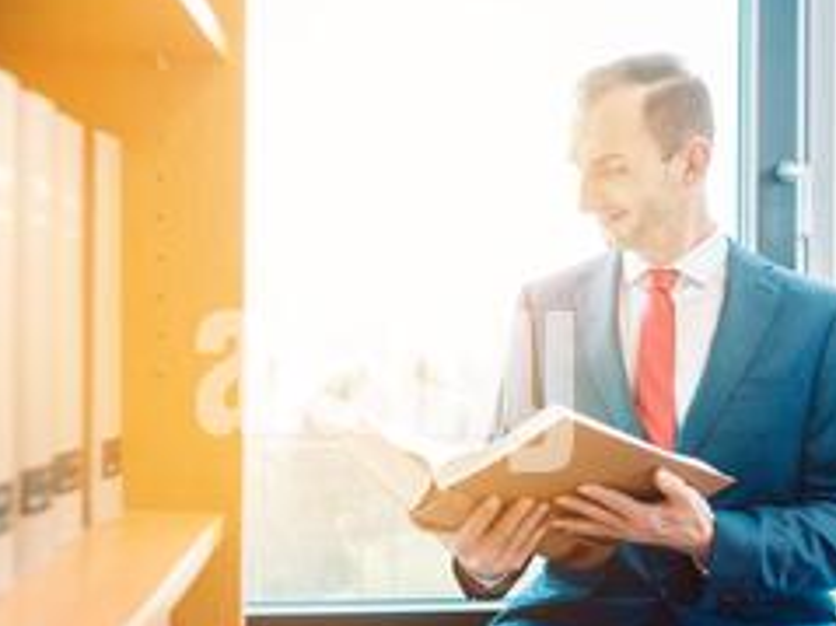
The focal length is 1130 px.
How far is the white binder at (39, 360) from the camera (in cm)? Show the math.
Edge pixels: (36, 93), (36, 563)
Actual span ≈ 28.1 cm
Span in pixels = 563 − 93 = 470 px
Depth = focal length × actual span / span in pixels = 1130 × 28.1 / 470 = 67.6 cm
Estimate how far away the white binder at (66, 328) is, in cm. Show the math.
Edge pixels: (69, 117), (66, 542)
Actual span ≈ 28.6 cm
Span in pixels = √((69 − 66)² + (542 − 117)²) = 425 px
Depth = focal length × actual span / span in pixels = 1130 × 28.6 / 425 = 76.0 cm
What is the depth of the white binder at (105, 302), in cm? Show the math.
Edge pixels: (105, 132), (102, 521)
Actual span ≈ 29.7 cm
Span in pixels = √((105 − 102)² + (521 − 132)²) = 389 px
Depth = focal length × actual span / span in pixels = 1130 × 29.7 / 389 = 86.3 cm
